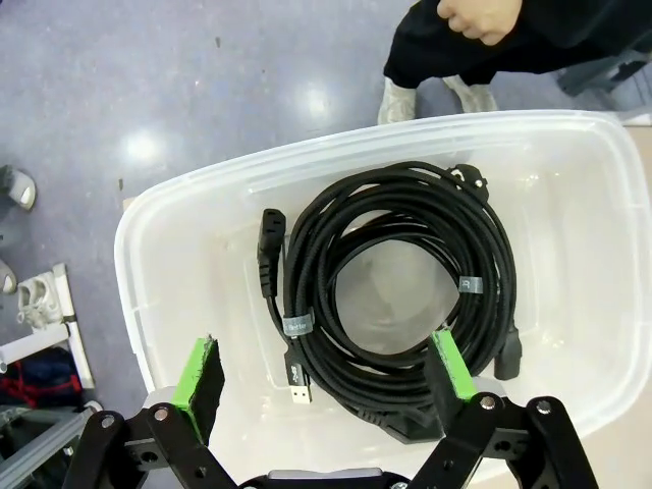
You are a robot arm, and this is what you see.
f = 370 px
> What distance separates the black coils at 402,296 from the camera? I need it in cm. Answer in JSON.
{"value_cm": 29}
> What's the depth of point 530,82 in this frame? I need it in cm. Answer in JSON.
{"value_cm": 110}
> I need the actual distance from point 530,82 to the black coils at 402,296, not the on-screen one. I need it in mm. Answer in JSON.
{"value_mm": 1241}
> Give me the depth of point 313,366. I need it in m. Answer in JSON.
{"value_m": 0.24}
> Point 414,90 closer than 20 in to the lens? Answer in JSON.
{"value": false}
